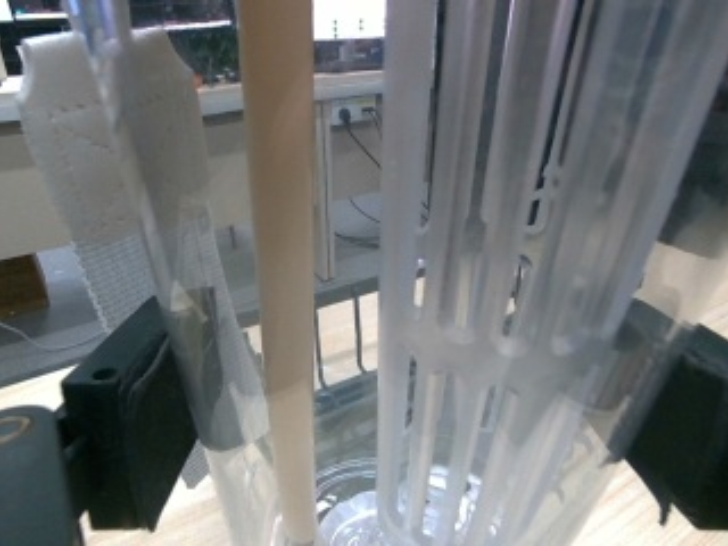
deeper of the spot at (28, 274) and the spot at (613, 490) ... the spot at (28, 274)
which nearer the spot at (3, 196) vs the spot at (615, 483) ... the spot at (615, 483)
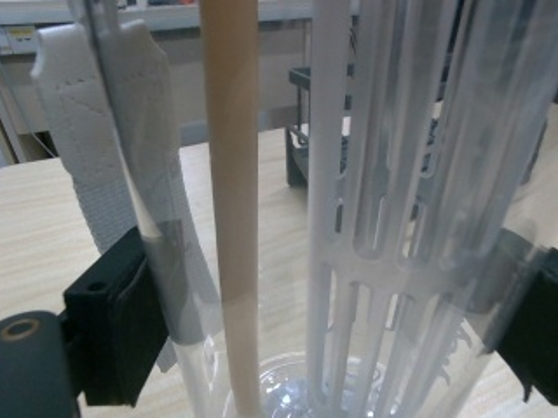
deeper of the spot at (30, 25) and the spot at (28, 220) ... the spot at (30, 25)
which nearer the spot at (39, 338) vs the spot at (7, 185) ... the spot at (39, 338)
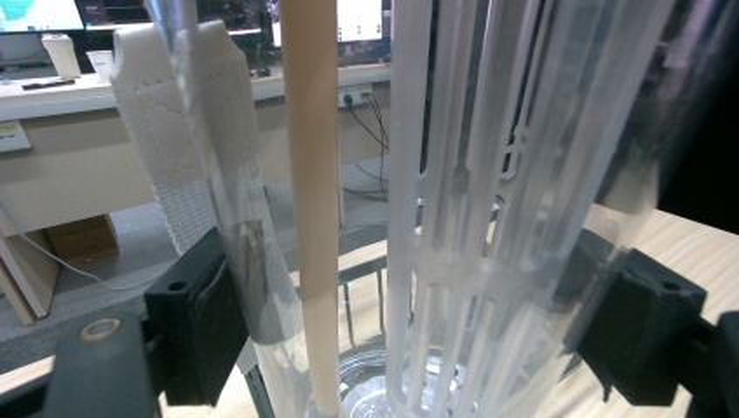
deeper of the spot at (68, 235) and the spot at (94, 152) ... the spot at (68, 235)
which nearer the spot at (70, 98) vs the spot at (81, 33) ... the spot at (70, 98)
